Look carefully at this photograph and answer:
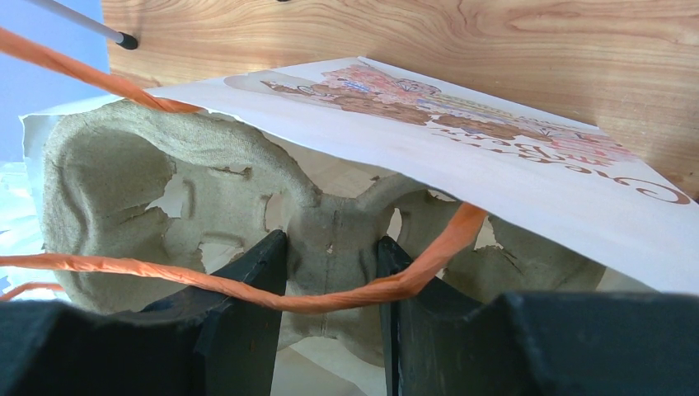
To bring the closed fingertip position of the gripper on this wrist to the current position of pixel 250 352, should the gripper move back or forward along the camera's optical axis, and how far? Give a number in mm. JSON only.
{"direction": "back", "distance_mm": 54}

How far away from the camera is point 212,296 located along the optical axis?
0.081 meters

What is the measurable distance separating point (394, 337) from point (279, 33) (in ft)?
1.203

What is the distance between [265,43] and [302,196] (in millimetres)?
331

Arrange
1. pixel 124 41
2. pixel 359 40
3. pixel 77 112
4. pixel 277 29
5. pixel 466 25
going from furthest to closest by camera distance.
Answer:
1. pixel 124 41
2. pixel 277 29
3. pixel 359 40
4. pixel 466 25
5. pixel 77 112

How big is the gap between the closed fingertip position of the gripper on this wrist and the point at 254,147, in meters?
0.054

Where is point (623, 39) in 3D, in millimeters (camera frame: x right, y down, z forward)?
(199, -112, 251)

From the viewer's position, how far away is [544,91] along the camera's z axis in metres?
0.282

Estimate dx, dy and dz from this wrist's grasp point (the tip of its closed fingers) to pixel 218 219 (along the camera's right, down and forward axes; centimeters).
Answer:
(-4.9, -0.8, 0.3)

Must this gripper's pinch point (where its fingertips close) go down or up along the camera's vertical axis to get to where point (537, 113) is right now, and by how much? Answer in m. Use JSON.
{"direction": "up", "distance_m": 0.083}

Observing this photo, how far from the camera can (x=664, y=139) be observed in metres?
0.255

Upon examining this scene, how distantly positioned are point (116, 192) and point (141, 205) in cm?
1.2

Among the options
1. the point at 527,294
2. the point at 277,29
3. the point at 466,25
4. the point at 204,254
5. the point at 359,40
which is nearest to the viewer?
the point at 527,294

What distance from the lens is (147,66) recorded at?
0.496 metres

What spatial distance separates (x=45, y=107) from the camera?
535mm

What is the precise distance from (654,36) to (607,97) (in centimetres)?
4.5

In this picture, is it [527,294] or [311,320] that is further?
[311,320]

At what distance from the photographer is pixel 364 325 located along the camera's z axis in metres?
0.141

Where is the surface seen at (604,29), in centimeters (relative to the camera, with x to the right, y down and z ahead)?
(18.8, -12.1, 25.4)

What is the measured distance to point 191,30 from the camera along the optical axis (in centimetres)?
44.0

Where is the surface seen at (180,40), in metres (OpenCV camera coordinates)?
(-0.212, -0.201, 0.452)

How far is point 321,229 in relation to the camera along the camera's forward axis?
0.126 meters

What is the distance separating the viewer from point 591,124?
27.3 centimetres

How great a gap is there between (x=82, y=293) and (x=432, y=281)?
13.7 cm

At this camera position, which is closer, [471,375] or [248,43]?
[471,375]

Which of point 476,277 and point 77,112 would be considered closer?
point 77,112

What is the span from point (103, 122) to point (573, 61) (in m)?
0.307
